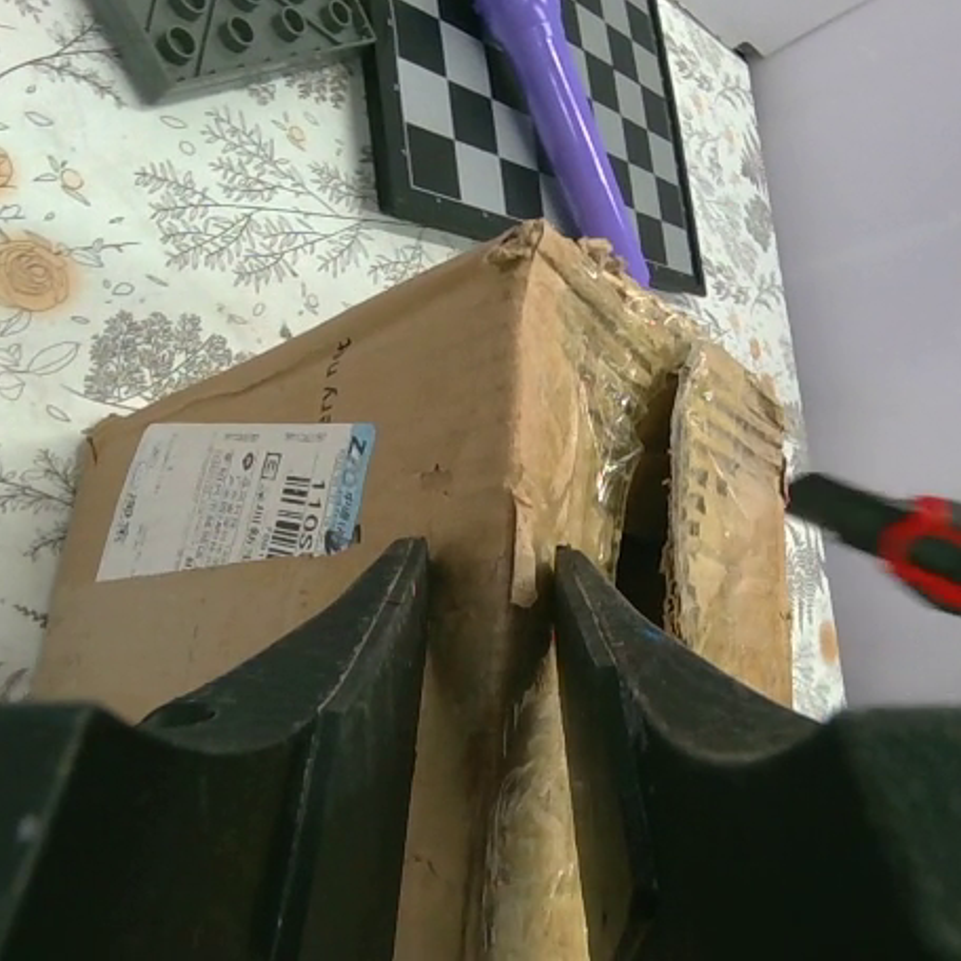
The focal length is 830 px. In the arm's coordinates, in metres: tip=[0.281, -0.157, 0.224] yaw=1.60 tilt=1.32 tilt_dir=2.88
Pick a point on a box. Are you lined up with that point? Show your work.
Box: pixel (548, 412)
Where the gripper would land if it went straight down: (43, 636)
Error right in the image ≈ 0.002 m
Error up in the image ≈ 0.027 m
Image right, in the arm's axes = (cos(yaw), sin(yaw)) = (cos(1.60), sin(1.60)) = (-0.029, 1.000)
Image up, in the arm's axes = (-sin(yaw), cos(yaw)) = (-1.000, -0.029)
Move = error right × image right + error up × image up = 0.002 × (-0.029, 1.000) + 0.027 × (-1.000, -0.029) = (-0.027, 0.001) m
Target = tip + move = (0.281, -0.157) + (-0.027, 0.001) = (0.254, -0.156) m
Distance to move = √((-0.027)² + 0.001²) = 0.027 m
Lined up (within 0.02 m)? 0.027 ≥ 0.02, so no
